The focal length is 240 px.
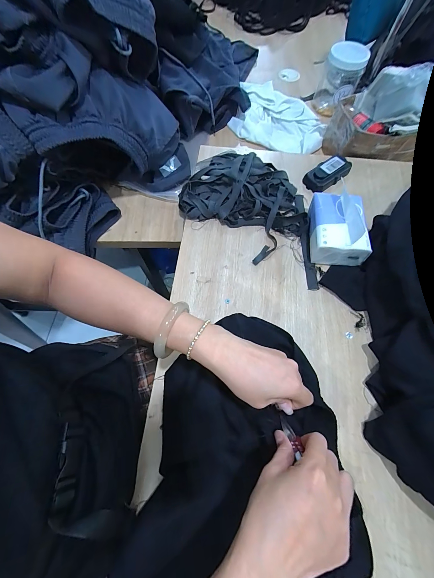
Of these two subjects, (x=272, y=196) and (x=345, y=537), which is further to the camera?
(x=272, y=196)

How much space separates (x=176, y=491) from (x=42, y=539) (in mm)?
134

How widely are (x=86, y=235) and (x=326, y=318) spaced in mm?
478

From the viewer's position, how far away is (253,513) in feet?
0.68

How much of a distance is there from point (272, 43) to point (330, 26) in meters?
0.22

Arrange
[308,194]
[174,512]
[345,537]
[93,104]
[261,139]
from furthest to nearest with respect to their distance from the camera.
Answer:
[261,139] → [308,194] → [93,104] → [174,512] → [345,537]

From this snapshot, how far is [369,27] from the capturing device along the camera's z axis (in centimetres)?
62.1

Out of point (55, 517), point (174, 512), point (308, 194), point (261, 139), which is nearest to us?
point (55, 517)

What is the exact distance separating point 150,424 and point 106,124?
479 mm

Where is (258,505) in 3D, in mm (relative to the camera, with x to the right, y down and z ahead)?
(36, 186, 209)

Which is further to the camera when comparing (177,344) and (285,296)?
(285,296)

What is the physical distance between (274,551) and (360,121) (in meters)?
0.72

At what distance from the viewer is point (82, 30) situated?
0.36 meters

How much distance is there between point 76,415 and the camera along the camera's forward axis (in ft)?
0.91

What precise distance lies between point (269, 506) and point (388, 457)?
22.4 centimetres

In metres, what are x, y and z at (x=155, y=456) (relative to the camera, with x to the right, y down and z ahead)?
(-0.085, 0.231, 0.336)

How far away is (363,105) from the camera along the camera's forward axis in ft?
1.87

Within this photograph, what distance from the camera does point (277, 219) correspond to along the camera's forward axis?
470mm

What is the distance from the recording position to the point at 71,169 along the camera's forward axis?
46.1 centimetres

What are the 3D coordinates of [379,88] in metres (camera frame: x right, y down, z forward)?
(0.349, -0.431, 0.524)

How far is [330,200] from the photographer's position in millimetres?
428

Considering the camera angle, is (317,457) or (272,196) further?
(272,196)

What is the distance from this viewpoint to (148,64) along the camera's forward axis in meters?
0.48
